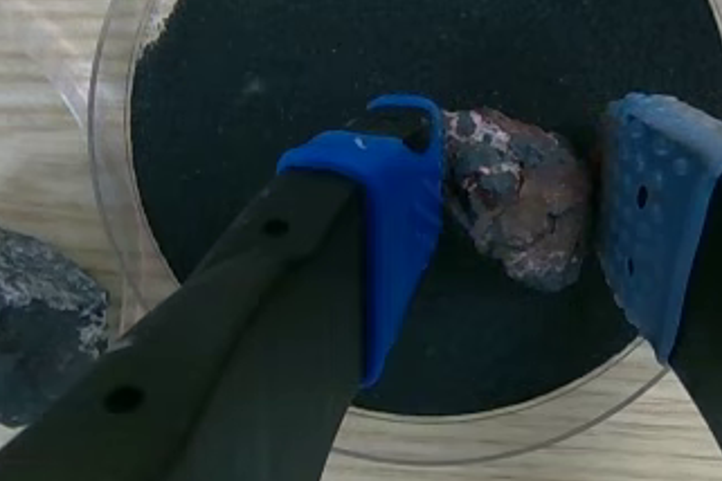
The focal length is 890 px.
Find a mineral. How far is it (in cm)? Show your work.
Pixel: (520, 205)
Endpoints: (446, 200), (588, 200)
Span in the image = 588 − 446 = 142 px
Actual span ≈ 2.4 cm
Distance from the camera = focal length × actual span ÷ span in the image = 890 × 2.4 ÷ 142 = 15.0 cm
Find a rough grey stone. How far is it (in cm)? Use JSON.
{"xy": [1, 313], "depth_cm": 11.8}
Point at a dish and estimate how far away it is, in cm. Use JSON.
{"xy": [113, 70], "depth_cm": 13.2}
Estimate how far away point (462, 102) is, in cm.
13.1
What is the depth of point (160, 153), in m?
0.132
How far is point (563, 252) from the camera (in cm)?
14.8
